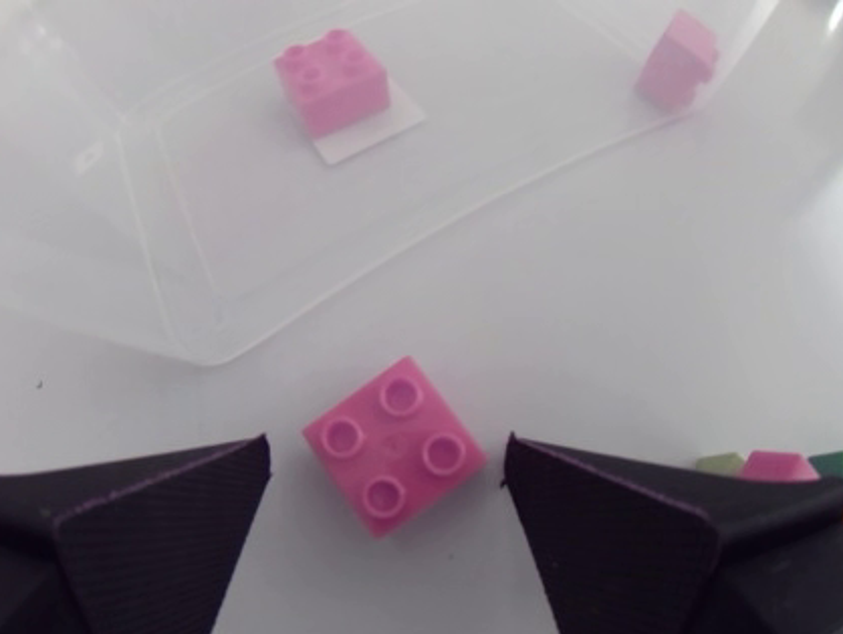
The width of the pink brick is 30 millimetres.
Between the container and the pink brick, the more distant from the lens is the container.
